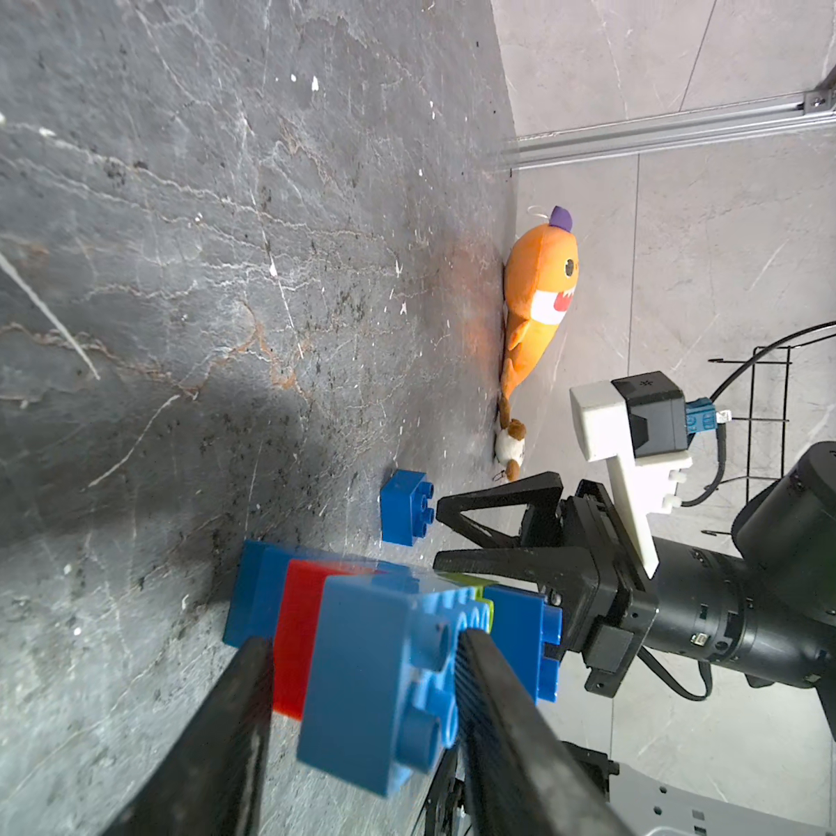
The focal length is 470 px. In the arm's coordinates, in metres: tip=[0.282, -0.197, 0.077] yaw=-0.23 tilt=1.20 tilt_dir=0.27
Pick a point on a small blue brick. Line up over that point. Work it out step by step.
Small blue brick: pixel (405, 515)
Spot straight below the gripper: (364, 664)
Offset right in the image ~ 0.173 m
Offset up in the image ~ -0.014 m (measured in the arm's xy plane; from this camera angle, the point appears above the landing spot)
Image right, in the arm's axes = (cos(yaw), sin(yaw)) = (cos(-0.23), sin(-0.23)) = (0.974, -0.228)
Image up, in the arm's axes = (-sin(yaw), cos(yaw)) = (0.228, 0.974)
Move = offset right * image right + offset up * image up = 0.173 * (0.974, -0.228) + (-0.014) * (0.228, 0.974) = (0.165, -0.053) m
Target = tip + move = (0.282, -0.197) + (0.165, -0.053) = (0.447, -0.250) m
Distance to move = sqrt(0.165**2 + (-0.053)**2) = 0.173 m
Lined up to begin with (within 0.02 m)? 0.173 >= 0.02, so no
